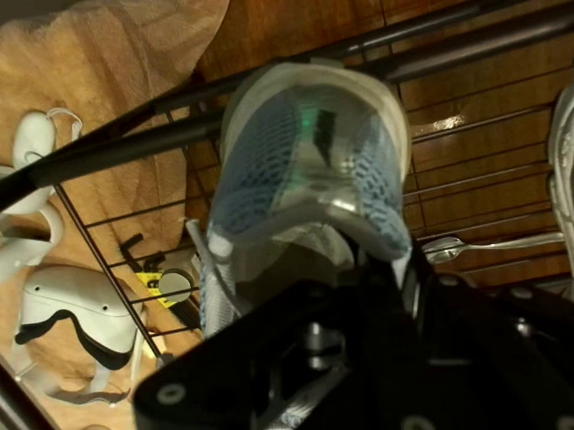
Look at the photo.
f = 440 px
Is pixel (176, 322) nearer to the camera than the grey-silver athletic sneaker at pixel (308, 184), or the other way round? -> grey-silver athletic sneaker at pixel (308, 184)
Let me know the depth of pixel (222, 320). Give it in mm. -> 159
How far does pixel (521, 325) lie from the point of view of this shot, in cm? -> 11.1
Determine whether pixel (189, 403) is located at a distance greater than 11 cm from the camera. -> no
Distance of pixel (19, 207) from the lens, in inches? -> 22.8
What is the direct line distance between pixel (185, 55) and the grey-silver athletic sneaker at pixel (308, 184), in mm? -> 434
